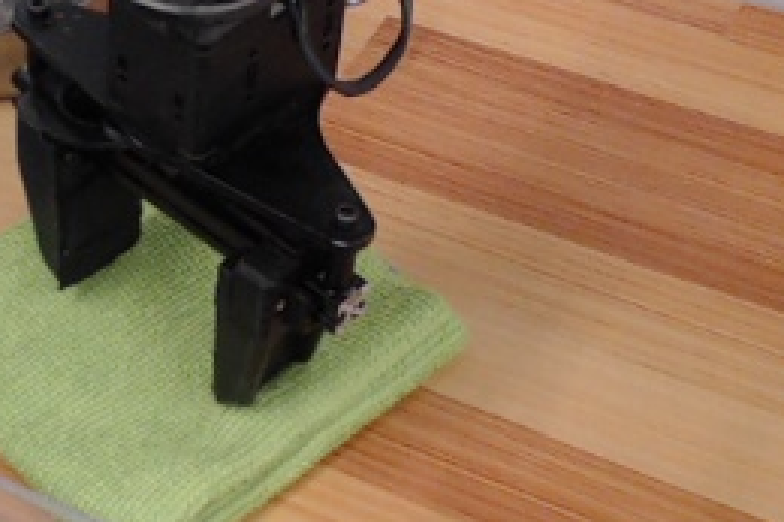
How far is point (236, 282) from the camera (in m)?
0.387
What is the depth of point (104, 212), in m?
0.441
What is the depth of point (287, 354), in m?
0.425
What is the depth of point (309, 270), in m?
0.389
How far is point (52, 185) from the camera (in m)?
0.420
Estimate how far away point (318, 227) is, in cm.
37.4
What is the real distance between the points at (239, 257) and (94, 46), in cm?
6.0
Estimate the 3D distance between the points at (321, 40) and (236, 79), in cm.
2.7
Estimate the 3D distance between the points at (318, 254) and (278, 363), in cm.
4.5
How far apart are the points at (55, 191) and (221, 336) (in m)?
0.054
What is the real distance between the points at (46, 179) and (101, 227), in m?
0.027
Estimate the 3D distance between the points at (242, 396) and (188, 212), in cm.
4.3
